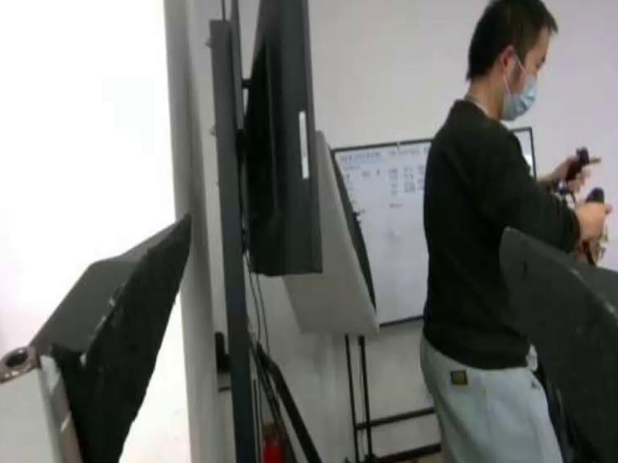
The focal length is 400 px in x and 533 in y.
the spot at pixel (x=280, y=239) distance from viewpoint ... 0.725 m
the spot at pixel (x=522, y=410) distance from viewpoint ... 1.089 m
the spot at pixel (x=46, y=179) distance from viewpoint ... 0.637 m
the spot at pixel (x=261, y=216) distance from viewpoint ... 0.854 m
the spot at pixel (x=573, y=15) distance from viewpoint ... 3.039 m
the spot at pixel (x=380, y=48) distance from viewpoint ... 2.881 m
